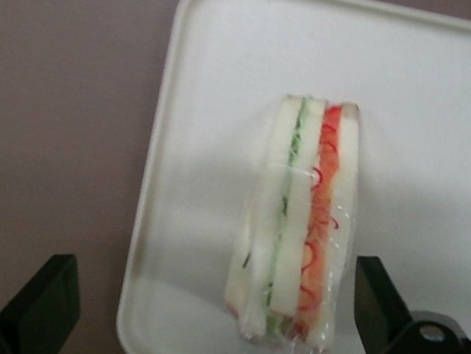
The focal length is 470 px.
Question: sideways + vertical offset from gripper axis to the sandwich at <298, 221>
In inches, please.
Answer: 1.4in to the right and 0.8in down

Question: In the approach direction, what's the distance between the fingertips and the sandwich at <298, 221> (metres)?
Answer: roughly 0.085m

